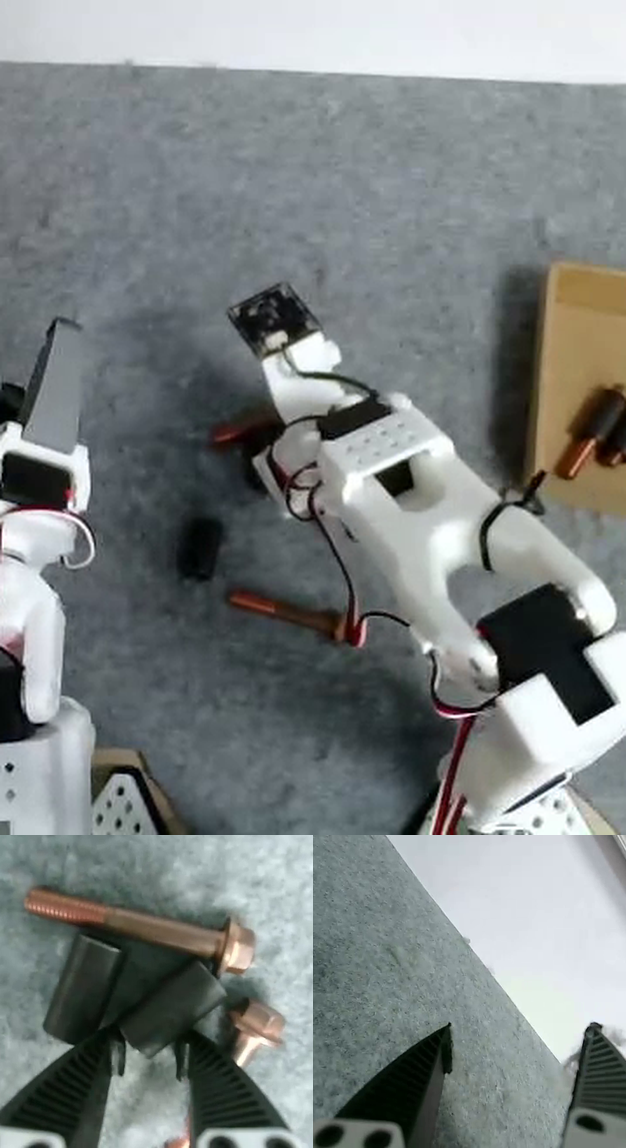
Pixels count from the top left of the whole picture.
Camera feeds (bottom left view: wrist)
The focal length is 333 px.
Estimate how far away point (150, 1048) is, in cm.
11.9
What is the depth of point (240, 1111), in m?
0.086
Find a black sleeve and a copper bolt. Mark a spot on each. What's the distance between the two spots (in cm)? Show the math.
Black sleeve: pixel (170, 1008), depth ≈ 11.6 cm
Copper bolt: pixel (142, 928), depth ≈ 11.5 cm
Difference in the image plane ≈ 2.9 cm
Depth difference = 11.6 - 11.5 = 0.1 cm
Straight-line distance = √(difference in the image plane² + depth difference²) = √(2.9² + 0.1²) = 2.9 cm
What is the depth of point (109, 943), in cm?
11.7
